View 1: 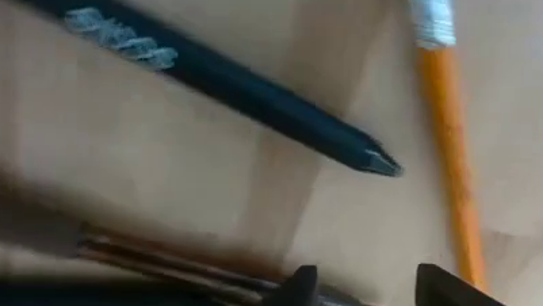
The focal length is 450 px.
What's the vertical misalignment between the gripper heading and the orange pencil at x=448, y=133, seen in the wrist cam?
1.4 inches up

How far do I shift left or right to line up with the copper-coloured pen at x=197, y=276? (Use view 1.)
1.9 inches left

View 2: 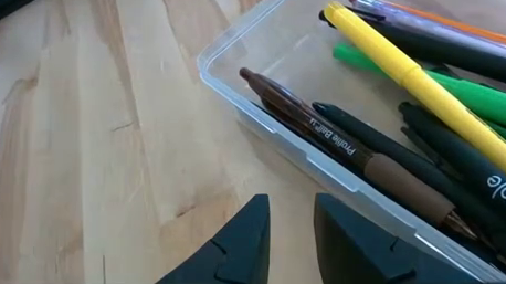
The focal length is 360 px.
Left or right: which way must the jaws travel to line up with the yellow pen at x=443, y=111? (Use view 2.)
Right

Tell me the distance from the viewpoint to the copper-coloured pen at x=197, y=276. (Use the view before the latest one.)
4.9 inches

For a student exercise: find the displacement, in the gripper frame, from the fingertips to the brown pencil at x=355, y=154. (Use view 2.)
1.0 inches right / 0.2 inches up / 1.7 inches forward

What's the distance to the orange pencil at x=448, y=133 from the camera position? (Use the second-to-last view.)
4.7 inches

